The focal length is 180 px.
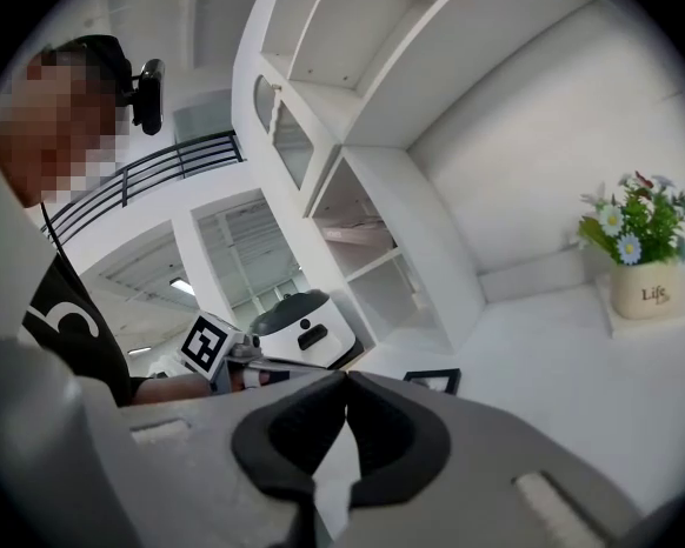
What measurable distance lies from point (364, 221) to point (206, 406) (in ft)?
1.71

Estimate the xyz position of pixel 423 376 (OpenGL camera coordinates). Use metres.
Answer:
(0.160, -0.203, -0.301)

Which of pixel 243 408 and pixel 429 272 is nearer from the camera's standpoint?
pixel 243 408

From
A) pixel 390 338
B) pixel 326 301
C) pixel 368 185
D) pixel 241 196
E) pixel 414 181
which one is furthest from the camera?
pixel 241 196

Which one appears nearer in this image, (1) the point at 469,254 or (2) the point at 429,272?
(2) the point at 429,272

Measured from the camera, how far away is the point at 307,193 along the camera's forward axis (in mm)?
504

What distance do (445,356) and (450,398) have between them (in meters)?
0.34

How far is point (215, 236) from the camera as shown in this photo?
229.3 centimetres

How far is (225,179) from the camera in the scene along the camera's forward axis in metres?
1.73

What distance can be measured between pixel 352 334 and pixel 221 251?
277.2cm

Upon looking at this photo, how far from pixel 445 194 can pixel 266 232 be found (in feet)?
10.24

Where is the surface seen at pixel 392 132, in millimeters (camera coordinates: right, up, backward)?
(118, 345, -360)

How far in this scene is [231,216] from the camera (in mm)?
2203

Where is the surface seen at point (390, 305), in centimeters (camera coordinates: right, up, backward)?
(17.1, -11.1, -61.7)

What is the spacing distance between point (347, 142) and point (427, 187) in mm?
252

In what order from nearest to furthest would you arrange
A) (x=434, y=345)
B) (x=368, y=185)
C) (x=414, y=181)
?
(x=368, y=185), (x=434, y=345), (x=414, y=181)

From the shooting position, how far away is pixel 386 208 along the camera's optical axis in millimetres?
339

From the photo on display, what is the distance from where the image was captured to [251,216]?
2.49 m

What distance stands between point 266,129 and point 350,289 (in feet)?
2.30

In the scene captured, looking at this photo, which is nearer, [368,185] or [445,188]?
[368,185]

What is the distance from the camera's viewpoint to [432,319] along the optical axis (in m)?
0.52

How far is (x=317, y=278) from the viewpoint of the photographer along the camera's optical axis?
149.4 centimetres

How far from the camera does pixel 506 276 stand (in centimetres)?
36.4
